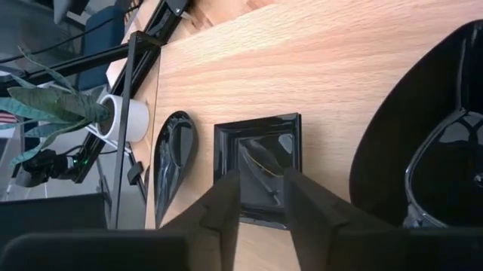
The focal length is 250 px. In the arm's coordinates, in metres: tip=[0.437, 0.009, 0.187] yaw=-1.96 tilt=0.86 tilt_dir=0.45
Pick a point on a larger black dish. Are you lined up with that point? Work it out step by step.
Larger black dish: pixel (430, 143)
Spot straight below the gripper: (307, 179)
Error right in the image ≈ 0.059 m
Error up in the image ≈ 0.014 m
Image right, in the arm's axes = (cos(yaw), sin(yaw)) = (cos(-1.96), sin(-1.96)) = (-0.379, -0.925)
Image up, in the arm's axes = (-sin(yaw), cos(yaw)) = (0.925, -0.379)
Move = error right × image right + error up × image up = 0.059 × (-0.379, -0.925) + 0.014 × (0.925, -0.379) = (-0.009, -0.060) m
Target = tip + move = (0.437, 0.009) + (-0.009, -0.060) = (0.428, -0.051) m
Length of the move = √((-0.009)² + (-0.060)²) = 0.061 m
Lined up (within 0.02 m)? 0.061 ≥ 0.02, so no
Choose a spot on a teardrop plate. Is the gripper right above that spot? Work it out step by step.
Teardrop plate: pixel (172, 161)
Spot straight below the gripper: (307, 179)
Error right in the image ≈ -0.110 m
Error up in the image ≈ 0.014 m
Image right, in the arm's axes = (cos(yaw), sin(yaw)) = (cos(-1.96), sin(-1.96)) = (-0.379, -0.925)
Image up, in the arm's axes = (-sin(yaw), cos(yaw)) = (0.925, -0.379)
Move = error right × image right + error up × image up = -0.110 × (-0.379, -0.925) + 0.014 × (0.925, -0.379) = (0.055, 0.096) m
Target = tip + move = (0.437, 0.009) + (0.055, 0.096) = (0.492, 0.105) m
Length of the move = √(0.055² + 0.096²) = 0.111 m
Lined up (within 0.02 m)? 0.111 ≥ 0.02, so no
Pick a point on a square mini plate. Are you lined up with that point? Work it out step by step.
Square mini plate: pixel (260, 167)
Spot straight below the gripper: (307, 179)
Error right in the image ≈ -0.024 m
Error up in the image ≈ 0.008 m
Image right, in the arm's axes = (cos(yaw), sin(yaw)) = (cos(-1.96), sin(-1.96)) = (-0.379, -0.925)
Image up, in the arm's axes = (-sin(yaw), cos(yaw)) = (0.925, -0.379)
Move = error right × image right + error up × image up = -0.024 × (-0.379, -0.925) + 0.008 × (0.925, -0.379) = (0.016, 0.019) m
Target = tip + move = (0.437, 0.009) + (0.016, 0.019) = (0.453, 0.028) m
Length of the move = √(0.016² + 0.019²) = 0.025 m
Lined up (within 0.02 m)? 0.025 ≥ 0.02, so no
